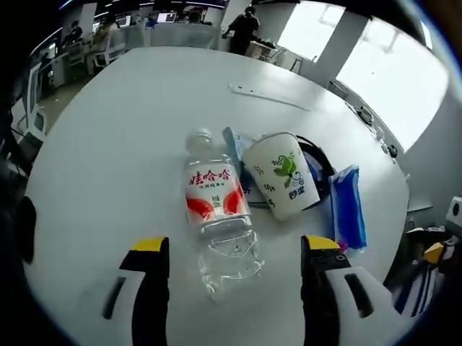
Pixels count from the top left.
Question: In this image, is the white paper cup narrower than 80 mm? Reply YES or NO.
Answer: YES

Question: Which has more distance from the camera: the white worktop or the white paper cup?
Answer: white worktop

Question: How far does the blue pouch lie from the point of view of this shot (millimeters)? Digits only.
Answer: 171

